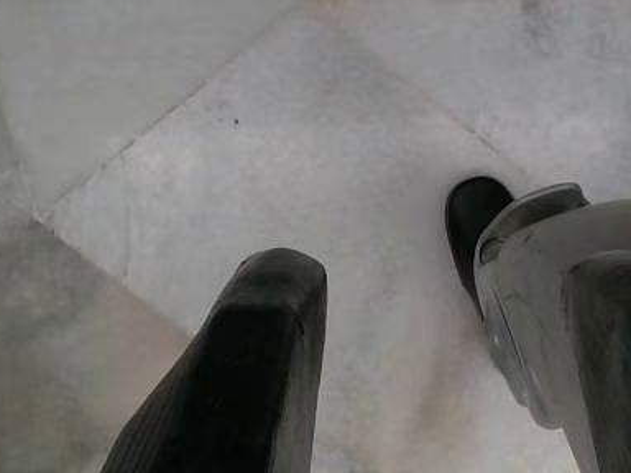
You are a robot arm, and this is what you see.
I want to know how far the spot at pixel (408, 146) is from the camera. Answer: 616mm
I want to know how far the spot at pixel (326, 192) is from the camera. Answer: 633mm
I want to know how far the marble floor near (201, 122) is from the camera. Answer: 645mm
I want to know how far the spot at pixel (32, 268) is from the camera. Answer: 689mm
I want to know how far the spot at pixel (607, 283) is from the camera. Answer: 84mm
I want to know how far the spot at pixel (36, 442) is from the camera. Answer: 709mm
